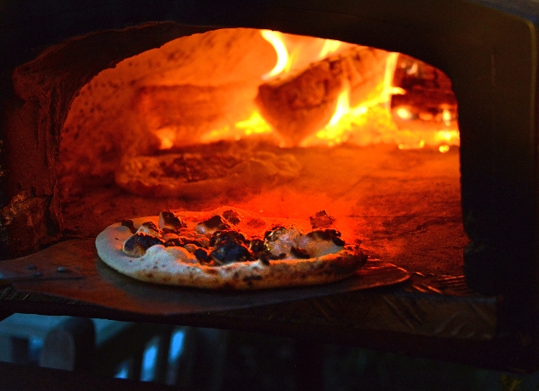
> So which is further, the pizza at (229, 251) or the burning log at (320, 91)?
the burning log
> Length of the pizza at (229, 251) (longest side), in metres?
approximately 0.26 m
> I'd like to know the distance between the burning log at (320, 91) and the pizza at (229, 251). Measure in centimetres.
approximately 49 cm
